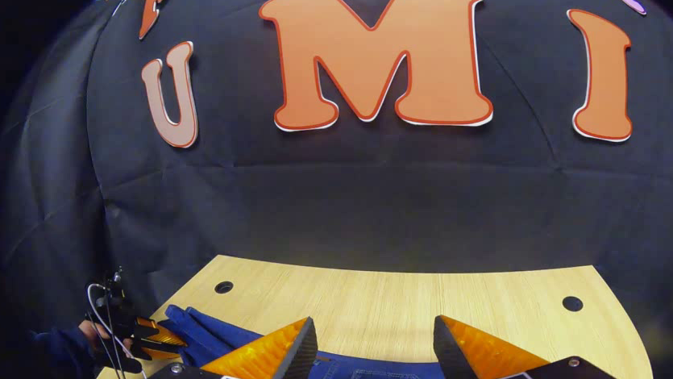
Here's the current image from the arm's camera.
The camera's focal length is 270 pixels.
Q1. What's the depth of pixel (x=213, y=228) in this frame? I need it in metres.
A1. 0.721

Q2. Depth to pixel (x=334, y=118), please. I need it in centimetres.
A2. 43.3

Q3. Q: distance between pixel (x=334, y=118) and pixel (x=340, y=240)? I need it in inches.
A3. 12.4

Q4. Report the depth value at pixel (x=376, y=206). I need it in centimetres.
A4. 50.7

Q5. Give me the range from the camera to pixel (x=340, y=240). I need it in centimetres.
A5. 58.8

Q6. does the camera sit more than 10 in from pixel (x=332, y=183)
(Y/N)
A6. Y

